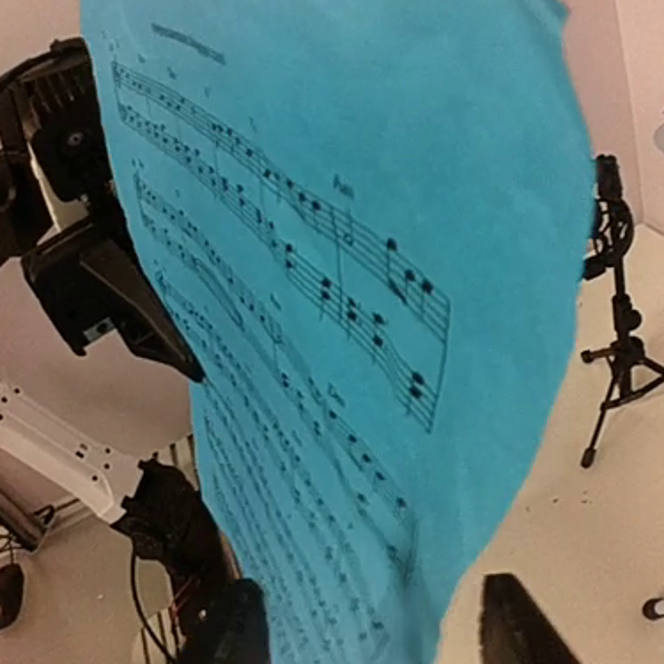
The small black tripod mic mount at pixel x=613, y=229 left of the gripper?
no
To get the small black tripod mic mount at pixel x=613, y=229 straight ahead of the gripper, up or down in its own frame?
down
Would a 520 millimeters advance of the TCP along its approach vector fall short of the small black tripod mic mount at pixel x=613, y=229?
no
